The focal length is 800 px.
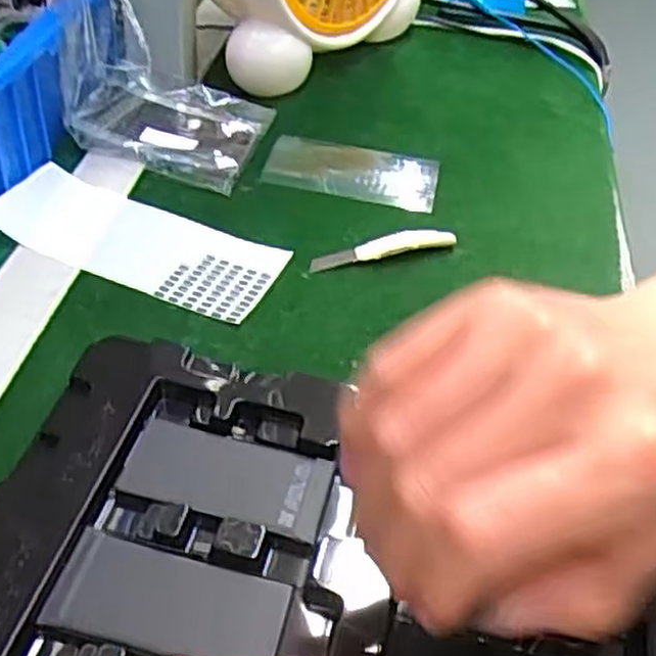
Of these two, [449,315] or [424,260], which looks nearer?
[449,315]

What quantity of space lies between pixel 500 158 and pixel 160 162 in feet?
0.74

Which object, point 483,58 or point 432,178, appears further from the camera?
point 483,58

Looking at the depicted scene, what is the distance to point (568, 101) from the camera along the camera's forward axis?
1.983ft

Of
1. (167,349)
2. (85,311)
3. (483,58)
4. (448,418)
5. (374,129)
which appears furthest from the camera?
(483,58)

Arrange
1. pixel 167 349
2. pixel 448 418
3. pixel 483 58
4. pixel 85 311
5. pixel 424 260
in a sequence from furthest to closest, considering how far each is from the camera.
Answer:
pixel 483 58 → pixel 424 260 → pixel 85 311 → pixel 167 349 → pixel 448 418

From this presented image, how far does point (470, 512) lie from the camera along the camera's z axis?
0.613 feet

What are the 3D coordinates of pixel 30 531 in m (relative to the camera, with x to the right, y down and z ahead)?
(-0.103, 0.070, 0.273)

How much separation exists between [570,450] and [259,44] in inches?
16.94

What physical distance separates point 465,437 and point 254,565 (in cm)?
11.2

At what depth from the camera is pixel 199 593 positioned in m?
0.27

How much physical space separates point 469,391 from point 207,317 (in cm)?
22.3

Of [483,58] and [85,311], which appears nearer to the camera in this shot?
[85,311]

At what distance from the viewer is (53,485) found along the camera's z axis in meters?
0.29

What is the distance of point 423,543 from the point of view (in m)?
0.20

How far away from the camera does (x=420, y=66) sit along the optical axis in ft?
2.04

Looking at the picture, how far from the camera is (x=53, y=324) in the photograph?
0.39m

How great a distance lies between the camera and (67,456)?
11.70 inches

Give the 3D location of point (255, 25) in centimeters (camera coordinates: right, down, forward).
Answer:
(-4.8, -20.2, 53.2)

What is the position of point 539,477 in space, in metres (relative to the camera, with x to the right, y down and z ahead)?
(0.049, 0.035, 0.187)

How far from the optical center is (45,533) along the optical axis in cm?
27.2

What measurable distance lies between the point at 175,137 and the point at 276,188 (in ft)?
0.24

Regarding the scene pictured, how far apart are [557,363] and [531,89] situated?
1.507 feet
